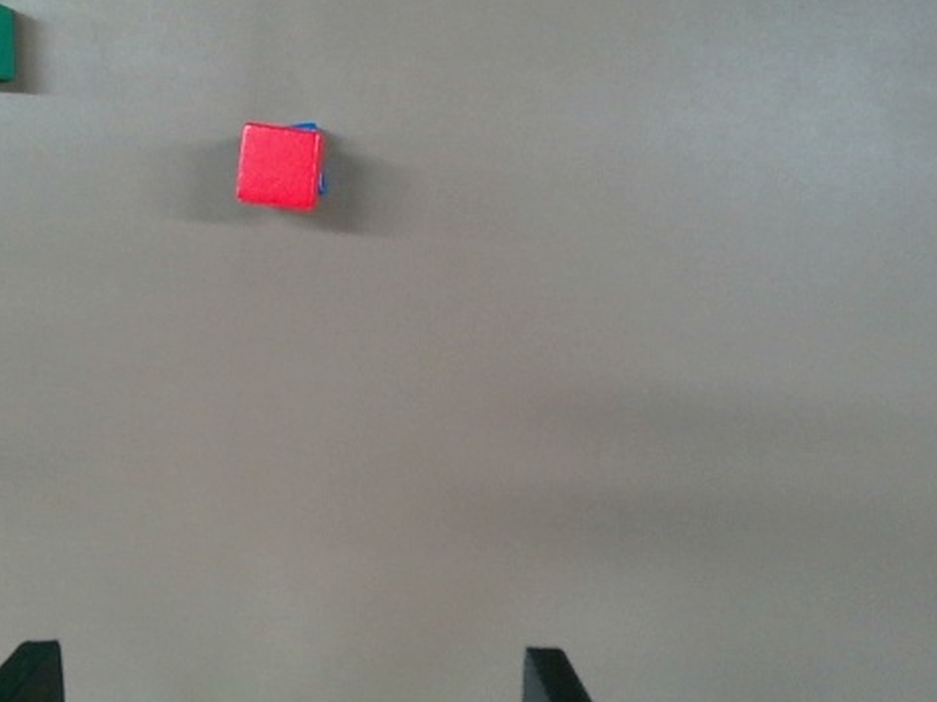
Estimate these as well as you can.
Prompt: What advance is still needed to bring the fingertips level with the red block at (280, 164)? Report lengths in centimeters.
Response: 35.1 cm

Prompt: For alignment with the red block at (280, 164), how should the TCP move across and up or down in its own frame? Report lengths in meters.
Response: 0.032 m to the left, 0.157 m up

